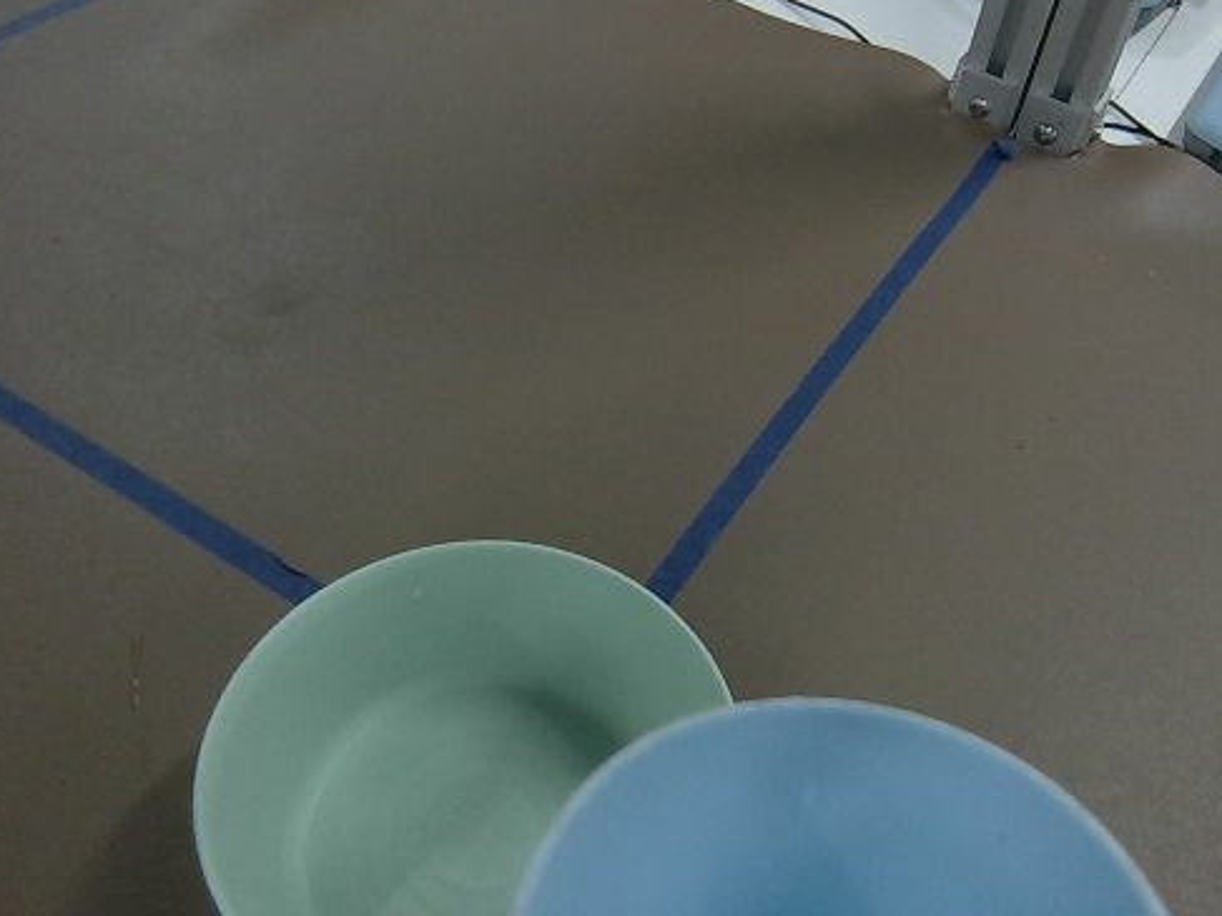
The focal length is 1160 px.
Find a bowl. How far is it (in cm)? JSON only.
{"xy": [794, 887], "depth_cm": 18.6}
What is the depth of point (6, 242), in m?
0.422
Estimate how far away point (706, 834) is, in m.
0.182
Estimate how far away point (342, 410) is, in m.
0.387
